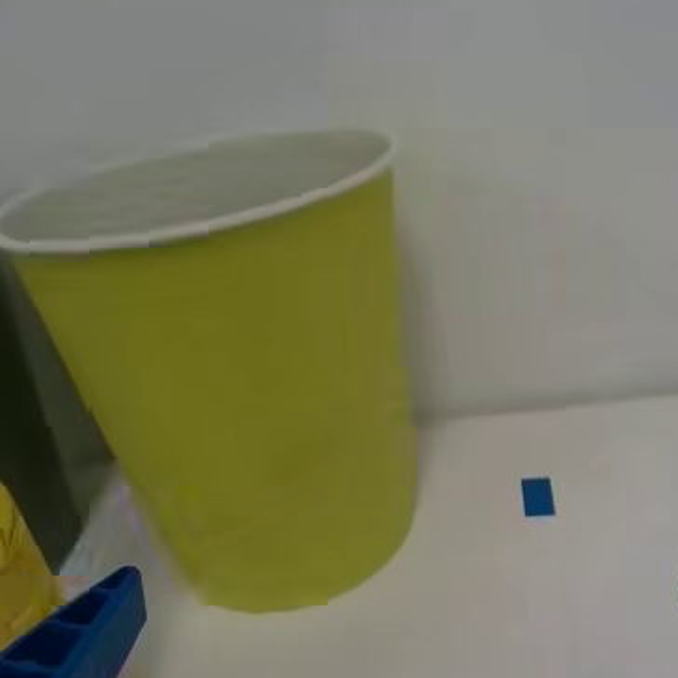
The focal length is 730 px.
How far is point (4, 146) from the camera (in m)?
0.460
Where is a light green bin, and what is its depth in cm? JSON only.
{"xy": [250, 366], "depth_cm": 32.5}
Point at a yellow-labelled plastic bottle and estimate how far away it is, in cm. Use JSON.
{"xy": [0, 576], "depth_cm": 26.1}
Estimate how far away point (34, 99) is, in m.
0.445
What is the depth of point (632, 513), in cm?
43.9
